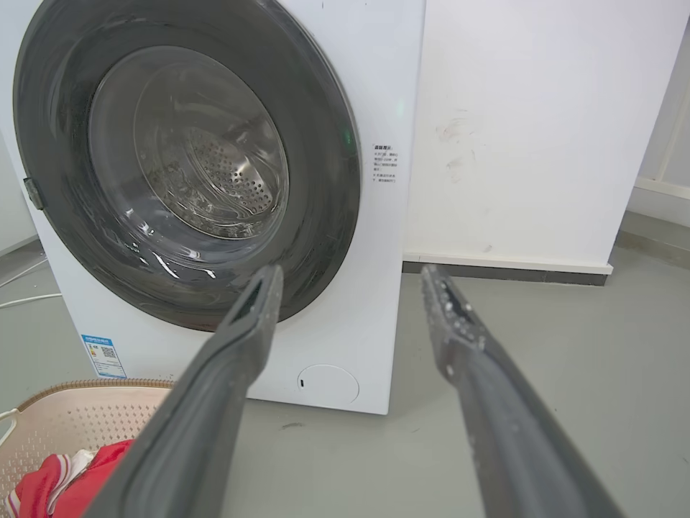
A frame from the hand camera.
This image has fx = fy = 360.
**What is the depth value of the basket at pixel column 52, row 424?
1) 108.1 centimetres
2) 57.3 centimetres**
2

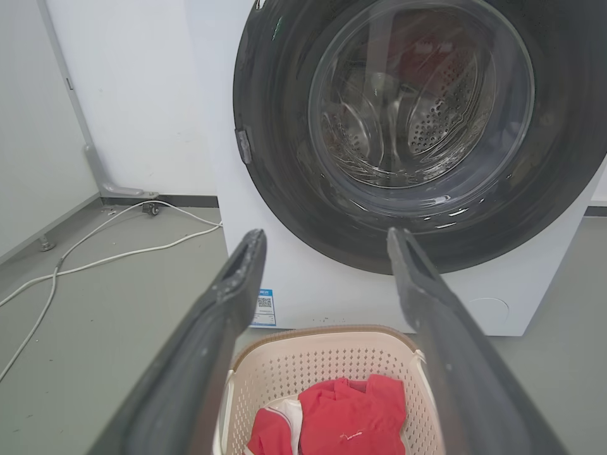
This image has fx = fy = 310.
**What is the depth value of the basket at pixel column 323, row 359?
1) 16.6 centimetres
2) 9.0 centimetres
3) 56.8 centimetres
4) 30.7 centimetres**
3

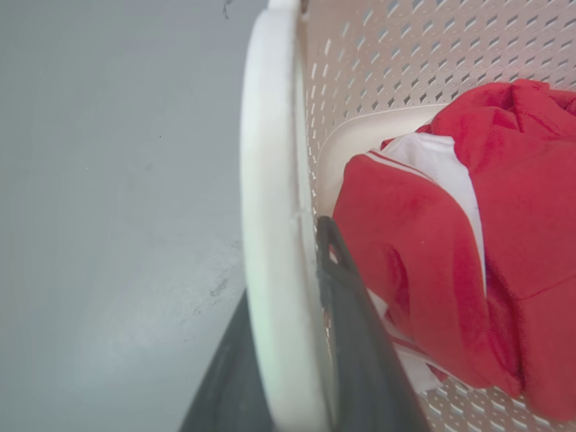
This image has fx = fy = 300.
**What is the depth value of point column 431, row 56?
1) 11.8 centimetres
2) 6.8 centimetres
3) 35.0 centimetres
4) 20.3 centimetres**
4

